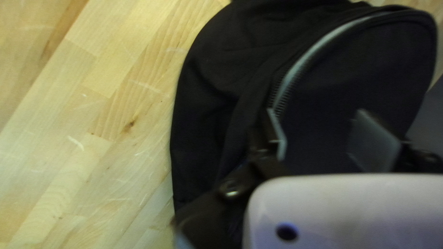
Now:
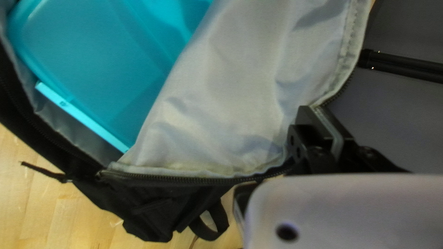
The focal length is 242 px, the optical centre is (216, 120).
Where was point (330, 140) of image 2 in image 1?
on the gripper
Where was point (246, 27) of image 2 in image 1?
hidden
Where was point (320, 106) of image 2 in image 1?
moved
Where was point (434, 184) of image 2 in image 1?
on the gripper
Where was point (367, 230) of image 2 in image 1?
on the gripper
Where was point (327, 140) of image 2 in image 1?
on the gripper
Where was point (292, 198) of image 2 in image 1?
on the gripper
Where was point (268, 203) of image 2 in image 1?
on the gripper
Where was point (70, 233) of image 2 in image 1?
out of view
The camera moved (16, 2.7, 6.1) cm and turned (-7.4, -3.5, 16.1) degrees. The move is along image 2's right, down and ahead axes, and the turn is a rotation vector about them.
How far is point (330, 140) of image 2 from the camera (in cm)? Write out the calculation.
Same point in image 1: it moves with the camera, so can't triangulate
Depth ≈ 13.0 cm
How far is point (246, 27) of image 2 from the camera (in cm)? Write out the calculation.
Same point in image 1: hidden, so can't triangulate
Depth ≈ 16.8 cm
